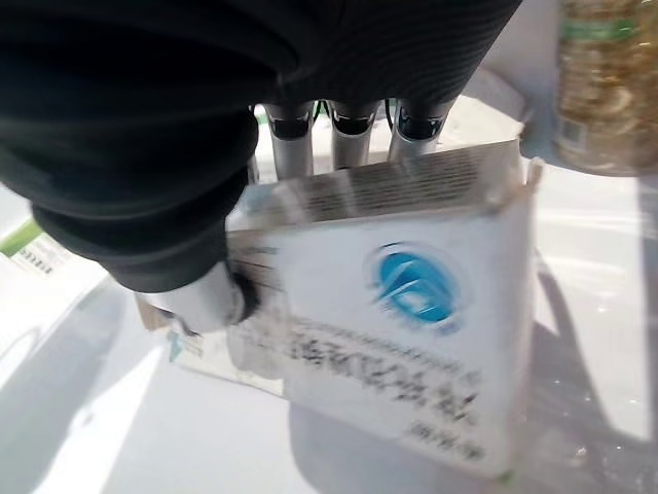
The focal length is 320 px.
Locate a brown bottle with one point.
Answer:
[607, 82]

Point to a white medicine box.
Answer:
(411, 320)

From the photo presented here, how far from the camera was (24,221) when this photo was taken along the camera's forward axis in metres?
0.266
